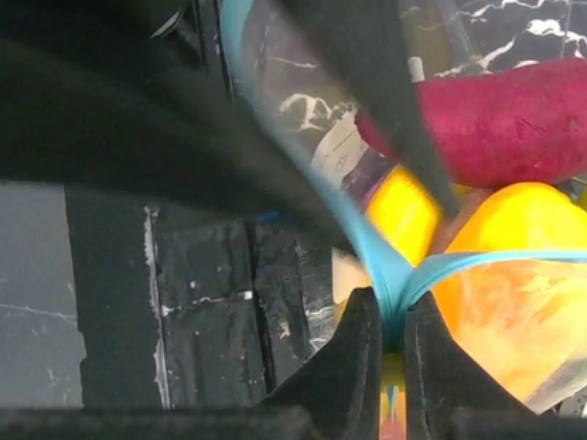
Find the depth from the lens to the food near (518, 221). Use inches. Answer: 7.9 inches.
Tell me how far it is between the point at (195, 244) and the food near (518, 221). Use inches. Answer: 10.1 inches.
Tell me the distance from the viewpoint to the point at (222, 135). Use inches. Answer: 4.0 inches.
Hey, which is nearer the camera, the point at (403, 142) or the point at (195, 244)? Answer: The point at (403, 142).
